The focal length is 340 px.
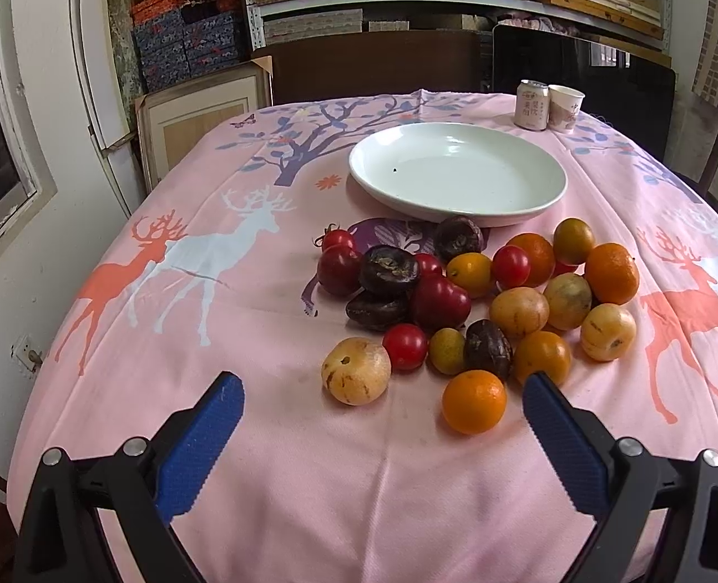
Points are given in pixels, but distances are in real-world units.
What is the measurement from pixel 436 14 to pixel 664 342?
1.455m

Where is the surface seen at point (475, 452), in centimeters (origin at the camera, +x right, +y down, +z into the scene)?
(6.4, 9.1, 16.8)

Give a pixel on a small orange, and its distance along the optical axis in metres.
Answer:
(474, 402), 0.164 metres

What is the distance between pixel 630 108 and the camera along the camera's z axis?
0.984 metres

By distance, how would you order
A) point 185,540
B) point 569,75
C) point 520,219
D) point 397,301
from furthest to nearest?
point 569,75
point 520,219
point 397,301
point 185,540

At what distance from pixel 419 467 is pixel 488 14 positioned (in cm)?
161.4

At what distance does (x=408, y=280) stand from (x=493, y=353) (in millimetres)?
76

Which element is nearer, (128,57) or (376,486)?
(376,486)

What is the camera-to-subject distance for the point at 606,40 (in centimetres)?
85.1

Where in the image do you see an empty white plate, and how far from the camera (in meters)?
(457, 179), 0.381 meters

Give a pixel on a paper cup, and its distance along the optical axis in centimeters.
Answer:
[565,107], 47.4 centimeters

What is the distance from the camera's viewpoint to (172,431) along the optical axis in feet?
0.249

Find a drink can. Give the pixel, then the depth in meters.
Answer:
(532, 105), 0.492 meters

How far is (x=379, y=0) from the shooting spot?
37.01 inches

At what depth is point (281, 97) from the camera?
1180mm

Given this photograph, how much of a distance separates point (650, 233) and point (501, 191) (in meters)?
0.195

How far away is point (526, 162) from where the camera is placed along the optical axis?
38.5cm

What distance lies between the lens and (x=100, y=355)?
0.232m

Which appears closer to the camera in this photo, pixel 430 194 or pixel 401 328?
pixel 401 328

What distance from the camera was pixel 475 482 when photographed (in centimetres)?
15.4

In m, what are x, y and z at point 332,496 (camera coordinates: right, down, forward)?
(-0.016, 0.109, 0.159)
